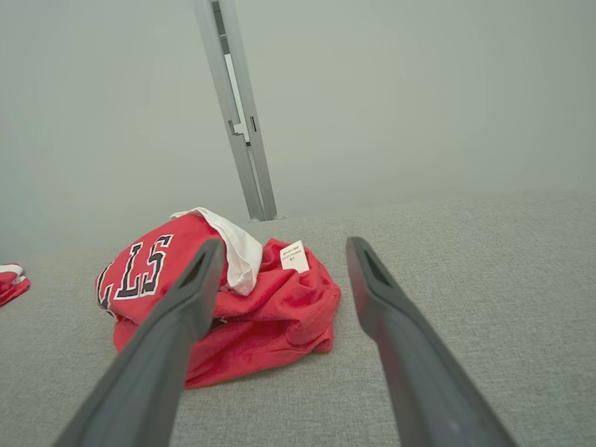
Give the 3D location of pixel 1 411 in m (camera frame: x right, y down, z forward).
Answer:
(-0.261, 0.167, 0.240)

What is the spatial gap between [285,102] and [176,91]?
0.848ft

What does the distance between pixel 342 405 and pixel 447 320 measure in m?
0.11

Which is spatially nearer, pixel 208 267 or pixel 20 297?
pixel 208 267

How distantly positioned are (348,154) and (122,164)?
0.58 meters

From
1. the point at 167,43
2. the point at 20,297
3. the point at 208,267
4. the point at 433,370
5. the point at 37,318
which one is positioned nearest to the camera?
the point at 433,370

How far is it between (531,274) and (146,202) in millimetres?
827

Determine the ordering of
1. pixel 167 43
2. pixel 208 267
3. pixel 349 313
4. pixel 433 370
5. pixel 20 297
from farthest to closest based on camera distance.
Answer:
pixel 167 43 > pixel 20 297 > pixel 349 313 > pixel 208 267 > pixel 433 370

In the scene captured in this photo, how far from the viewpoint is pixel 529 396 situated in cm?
20.3

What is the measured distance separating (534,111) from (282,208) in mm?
587

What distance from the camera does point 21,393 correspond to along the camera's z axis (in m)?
0.25

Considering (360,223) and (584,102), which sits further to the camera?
(584,102)

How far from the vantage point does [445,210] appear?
1.436 ft

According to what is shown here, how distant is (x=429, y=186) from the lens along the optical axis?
750mm

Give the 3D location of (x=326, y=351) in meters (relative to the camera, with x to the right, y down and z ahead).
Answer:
(0.023, 0.101, 0.246)

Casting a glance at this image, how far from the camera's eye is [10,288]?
0.41m

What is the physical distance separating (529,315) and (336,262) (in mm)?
174

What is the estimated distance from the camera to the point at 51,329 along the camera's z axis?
0.32m

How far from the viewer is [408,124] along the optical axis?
27.21 inches

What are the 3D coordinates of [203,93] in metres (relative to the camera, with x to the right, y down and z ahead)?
(-0.217, -0.299, 0.688)

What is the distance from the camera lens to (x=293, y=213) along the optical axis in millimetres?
807

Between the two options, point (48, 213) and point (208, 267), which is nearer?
point (208, 267)

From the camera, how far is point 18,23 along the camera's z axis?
0.64 metres
